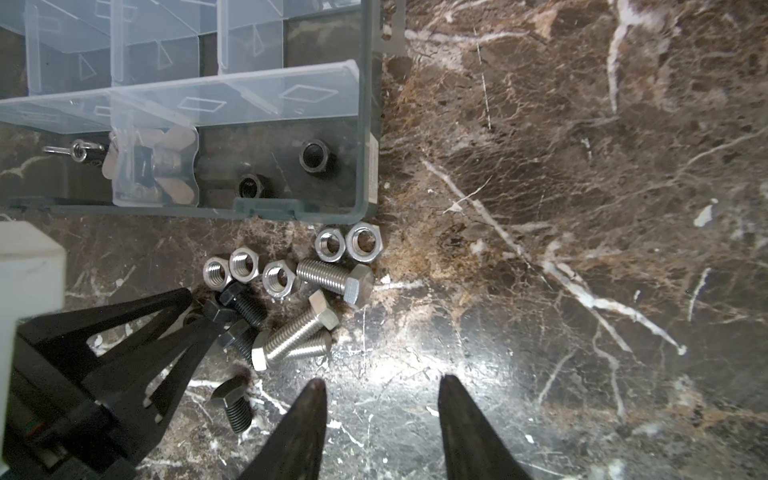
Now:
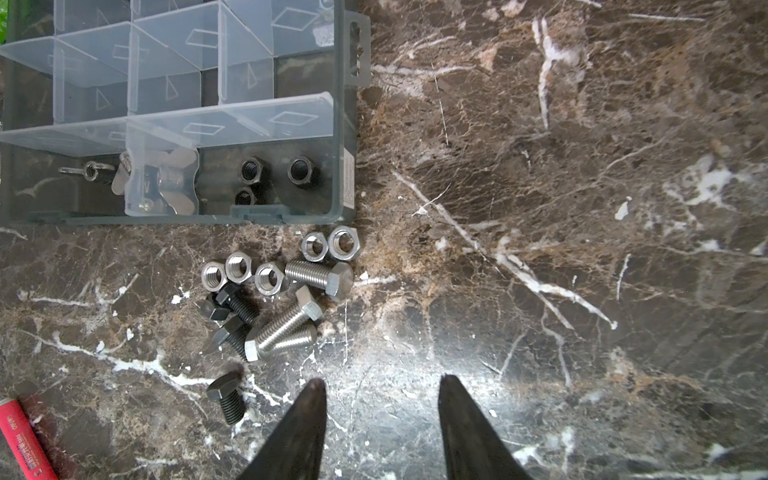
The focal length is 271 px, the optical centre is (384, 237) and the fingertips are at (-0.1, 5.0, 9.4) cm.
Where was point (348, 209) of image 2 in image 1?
[371, 205]
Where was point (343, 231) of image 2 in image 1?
[363, 228]
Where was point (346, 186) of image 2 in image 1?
[370, 178]
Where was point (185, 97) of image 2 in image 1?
[180, 66]
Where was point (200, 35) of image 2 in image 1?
out of view
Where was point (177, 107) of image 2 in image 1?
[170, 77]
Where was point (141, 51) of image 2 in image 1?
[127, 9]
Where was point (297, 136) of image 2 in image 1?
[311, 115]
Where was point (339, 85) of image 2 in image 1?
[365, 52]
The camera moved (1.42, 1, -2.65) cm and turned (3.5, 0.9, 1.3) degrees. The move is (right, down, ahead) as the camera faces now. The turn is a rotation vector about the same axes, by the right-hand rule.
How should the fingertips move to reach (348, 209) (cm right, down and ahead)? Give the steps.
Match in image 1: (371, 205)
Lens distortion: small
Corrected for the turn = (371, 205) rotated by (-3.5, -0.9, -1.3) degrees = (366, 222)
Parallax in x = 366 − 348 = 18 px
Pixels from centre = 366 − 384 = -18 px
Depth = (focal length × move right − pixels from centre × move ahead) / parallax = (271 × 1.42 − (-18) × (-2.65)) / 18 = (384.82 − 47.7) / 18 = 337.12 / 18 = 18.7 cm
Right of the camera = (x − centre x) × depth / focal length = (348 − 384) × 18.7 / 271 = -2.5 cm
Down from the camera = (y − centre y) × depth / focal length = (209 − 237) × 18.7 / 271 = -1.9 cm
Offset = (right, down, depth) − fingertips = (-2.5, -1.9, 18.7) − (-0.1, 5.0, 9.4) = (-2.4, -6.9, 9.3) cm
Would closing now pinch that exact spot? no
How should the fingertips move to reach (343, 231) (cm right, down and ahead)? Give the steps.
Match in image 1: (363, 228)
Lens distortion: small
Corrected for the turn = (363, 228) rotated by (-3.5, -0.9, -1.3) degrees = (359, 245)
Parallax in x = 359 − 343 = 16 px
Pixels from centre = 359 − 384 = -25 px
Depth = (focal length × move right − pixels from centre × move ahead) / parallax = (271 × 1.42 − (-25) × (-2.65)) / 16 = (384.82 − 66.25) / 16 = 318.57 / 16 = 19.9 cm
Right of the camera = (x − centre x) × depth / focal length = (343 − 384) × 19.9 / 271 = -3.0 cm
Down from the camera = (y − centre y) × depth / focal length = (231 − 237) × 19.9 / 271 = -0.4 cm
Offset = (right, down, depth) − fingertips = (-3.0, -0.4, 19.9) − (-0.1, 5.0, 9.4) = (-2.9, -5.4, 10.5) cm
Would closing now pinch that exact spot? no
